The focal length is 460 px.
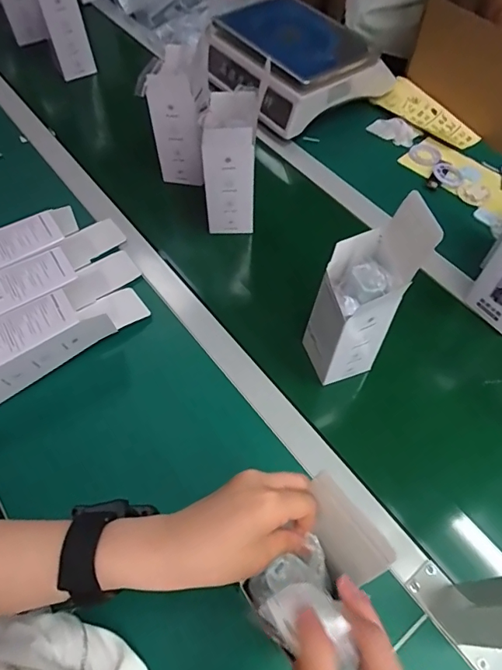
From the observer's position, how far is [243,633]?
1.658 ft

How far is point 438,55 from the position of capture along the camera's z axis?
0.86m

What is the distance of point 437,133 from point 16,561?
95.3 cm

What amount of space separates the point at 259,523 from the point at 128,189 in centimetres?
89.7

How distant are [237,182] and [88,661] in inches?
22.70

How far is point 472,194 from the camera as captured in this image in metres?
0.78

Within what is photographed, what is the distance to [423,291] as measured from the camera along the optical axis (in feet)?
2.44

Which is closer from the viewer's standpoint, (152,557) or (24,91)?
(152,557)

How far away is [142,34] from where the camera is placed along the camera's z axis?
105.4cm

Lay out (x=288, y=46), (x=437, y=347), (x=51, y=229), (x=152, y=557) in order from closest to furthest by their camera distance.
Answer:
(x=152, y=557)
(x=51, y=229)
(x=437, y=347)
(x=288, y=46)

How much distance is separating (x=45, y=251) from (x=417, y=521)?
0.89 metres

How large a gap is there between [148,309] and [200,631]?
0.40m

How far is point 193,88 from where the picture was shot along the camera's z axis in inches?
26.41

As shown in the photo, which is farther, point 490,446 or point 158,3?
point 158,3

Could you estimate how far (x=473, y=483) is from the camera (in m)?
0.87

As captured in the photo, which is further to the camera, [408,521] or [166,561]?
[408,521]

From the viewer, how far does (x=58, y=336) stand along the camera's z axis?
54.6 centimetres

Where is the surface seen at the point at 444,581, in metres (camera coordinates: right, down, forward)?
(0.203, 0.259, 0.482)

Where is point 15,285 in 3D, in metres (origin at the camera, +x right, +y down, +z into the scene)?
(-0.303, -0.063, 0.588)

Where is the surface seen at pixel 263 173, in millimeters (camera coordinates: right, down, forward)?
(26, -333, 947)

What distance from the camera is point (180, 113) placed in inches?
27.23

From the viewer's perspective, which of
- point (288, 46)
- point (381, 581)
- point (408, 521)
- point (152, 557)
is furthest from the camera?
point (408, 521)

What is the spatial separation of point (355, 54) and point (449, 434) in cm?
72.8
